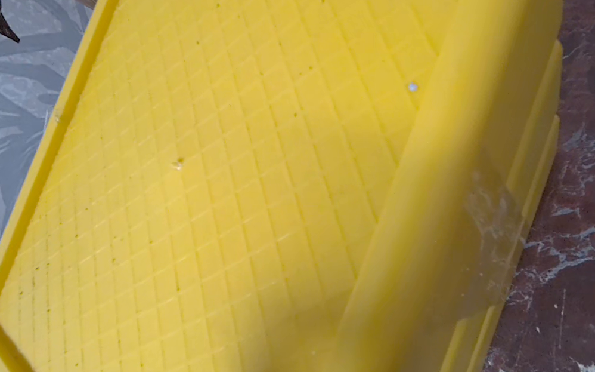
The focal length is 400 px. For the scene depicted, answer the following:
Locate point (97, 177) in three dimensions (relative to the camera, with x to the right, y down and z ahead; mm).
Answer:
(-81, -3, 170)

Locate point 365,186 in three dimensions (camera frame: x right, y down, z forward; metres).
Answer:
(0.018, 0.000, 0.103)

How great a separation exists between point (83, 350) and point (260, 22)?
126mm

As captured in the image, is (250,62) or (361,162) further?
(250,62)

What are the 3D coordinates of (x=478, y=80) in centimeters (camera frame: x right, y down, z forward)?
(4.2, -2.3, 9.0)

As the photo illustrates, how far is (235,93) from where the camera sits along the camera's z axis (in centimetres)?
13.8

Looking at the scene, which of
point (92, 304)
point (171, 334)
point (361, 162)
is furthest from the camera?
point (92, 304)

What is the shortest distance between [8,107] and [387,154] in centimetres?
72.8

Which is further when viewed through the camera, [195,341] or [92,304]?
[92,304]

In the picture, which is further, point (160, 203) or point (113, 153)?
point (113, 153)

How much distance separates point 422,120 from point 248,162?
0.056 metres

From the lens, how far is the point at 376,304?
9.2cm

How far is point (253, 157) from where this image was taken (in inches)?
5.00

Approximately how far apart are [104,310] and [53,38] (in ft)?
2.226

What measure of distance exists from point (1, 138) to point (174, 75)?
0.637 m

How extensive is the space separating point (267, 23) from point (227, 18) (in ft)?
0.066

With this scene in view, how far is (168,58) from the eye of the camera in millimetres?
162

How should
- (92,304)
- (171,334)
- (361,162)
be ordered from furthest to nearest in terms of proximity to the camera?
(92,304), (171,334), (361,162)

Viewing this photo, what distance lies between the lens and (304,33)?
12.7 cm

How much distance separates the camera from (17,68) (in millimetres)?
650

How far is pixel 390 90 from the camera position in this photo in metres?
0.105

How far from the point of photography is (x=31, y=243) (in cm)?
18.7

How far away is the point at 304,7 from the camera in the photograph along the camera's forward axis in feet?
0.422
